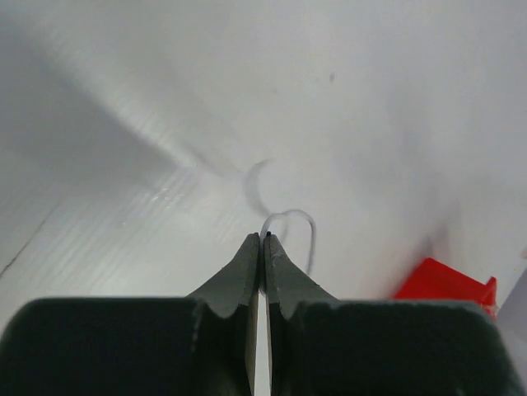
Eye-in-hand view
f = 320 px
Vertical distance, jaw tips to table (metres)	0.07
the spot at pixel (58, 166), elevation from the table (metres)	0.00
